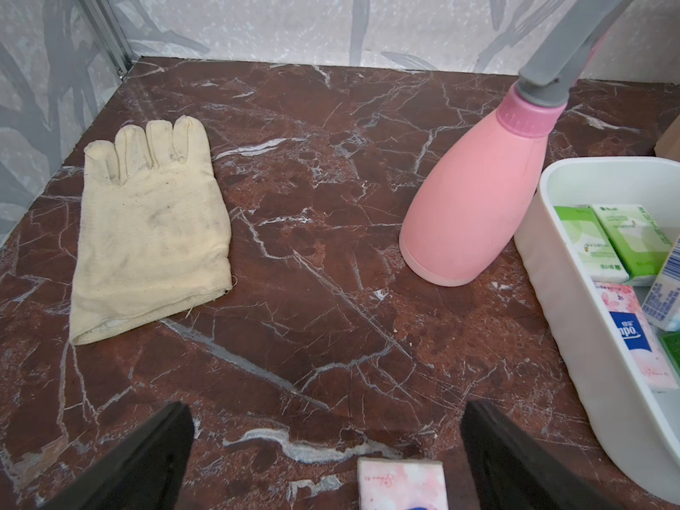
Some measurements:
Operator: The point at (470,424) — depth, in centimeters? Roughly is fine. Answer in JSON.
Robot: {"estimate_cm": 9}
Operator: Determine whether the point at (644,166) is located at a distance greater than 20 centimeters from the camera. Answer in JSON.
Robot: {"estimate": true}
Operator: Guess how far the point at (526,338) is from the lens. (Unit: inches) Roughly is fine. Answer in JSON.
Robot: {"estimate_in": 10}
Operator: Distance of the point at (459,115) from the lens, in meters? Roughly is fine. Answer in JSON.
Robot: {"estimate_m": 0.40}
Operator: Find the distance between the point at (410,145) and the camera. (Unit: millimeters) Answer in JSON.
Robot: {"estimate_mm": 362}
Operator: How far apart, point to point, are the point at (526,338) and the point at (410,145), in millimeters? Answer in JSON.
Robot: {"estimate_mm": 234}
